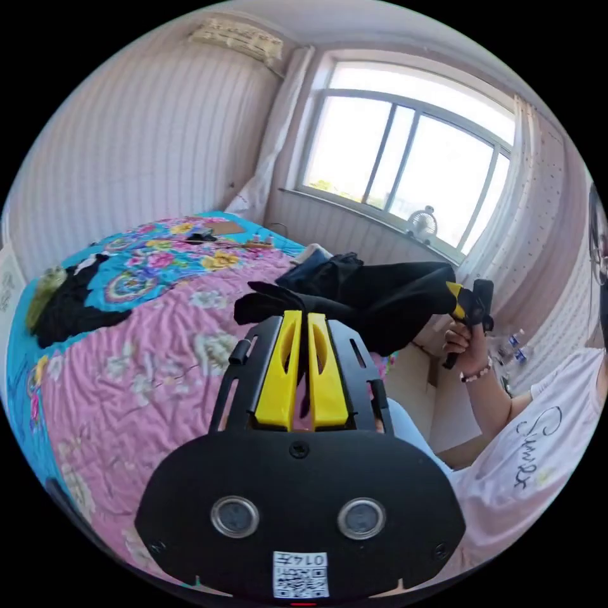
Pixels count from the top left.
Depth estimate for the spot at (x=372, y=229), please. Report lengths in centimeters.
165.7 centimeters
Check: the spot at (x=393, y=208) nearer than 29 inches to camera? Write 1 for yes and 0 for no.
0
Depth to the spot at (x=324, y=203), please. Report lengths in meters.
1.801 meters
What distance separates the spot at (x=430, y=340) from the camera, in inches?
67.8 inches
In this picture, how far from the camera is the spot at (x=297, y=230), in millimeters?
2144 millimeters
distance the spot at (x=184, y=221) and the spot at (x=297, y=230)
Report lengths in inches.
52.5 inches
